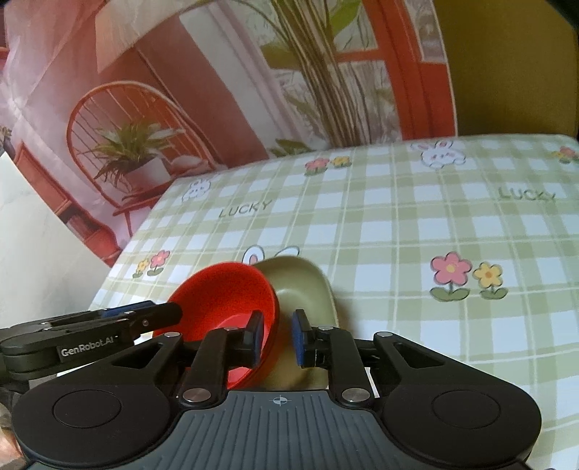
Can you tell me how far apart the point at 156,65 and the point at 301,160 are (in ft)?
1.16

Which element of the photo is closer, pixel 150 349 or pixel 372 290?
pixel 150 349

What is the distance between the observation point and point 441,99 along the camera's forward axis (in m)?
0.36

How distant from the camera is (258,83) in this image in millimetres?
427

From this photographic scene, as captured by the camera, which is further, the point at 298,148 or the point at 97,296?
the point at 298,148

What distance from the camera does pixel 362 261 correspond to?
0.921 ft

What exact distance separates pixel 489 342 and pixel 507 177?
244mm

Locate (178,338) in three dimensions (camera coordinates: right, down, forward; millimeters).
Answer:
(-36, 28, 82)

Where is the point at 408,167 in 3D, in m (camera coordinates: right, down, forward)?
(0.181, -0.129, 0.356)

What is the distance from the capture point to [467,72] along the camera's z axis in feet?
1.01

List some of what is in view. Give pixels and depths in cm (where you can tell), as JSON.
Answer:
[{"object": "olive-green dish", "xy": [308, 289]}, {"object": "red bowl", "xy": [224, 300], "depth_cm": 22.4}]

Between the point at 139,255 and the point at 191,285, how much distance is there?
0.33 metres

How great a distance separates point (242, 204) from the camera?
1.451ft

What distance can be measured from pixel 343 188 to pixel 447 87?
0.905ft

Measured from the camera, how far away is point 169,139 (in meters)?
0.55

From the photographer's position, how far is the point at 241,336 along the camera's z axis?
9.5 cm

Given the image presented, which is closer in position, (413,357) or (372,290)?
(413,357)

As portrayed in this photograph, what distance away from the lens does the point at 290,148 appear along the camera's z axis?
54.7 cm
